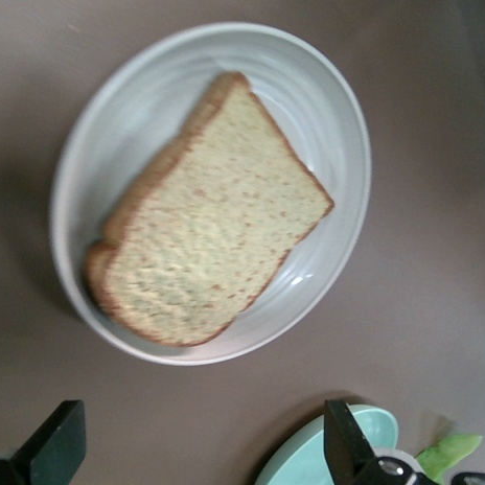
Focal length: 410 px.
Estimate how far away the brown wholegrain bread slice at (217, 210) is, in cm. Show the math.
Actual size ≈ 14.1 cm
Opposite edges: (123, 324), (282, 134)
Apparent size = √((282 − 123)² + (324 − 134)²) = 248 px
Depth = focal length × actual size / apparent size = 410 × 14.1 / 248 = 23.3 cm
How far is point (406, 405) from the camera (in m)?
0.507
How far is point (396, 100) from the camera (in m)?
0.290
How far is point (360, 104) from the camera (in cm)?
27.6
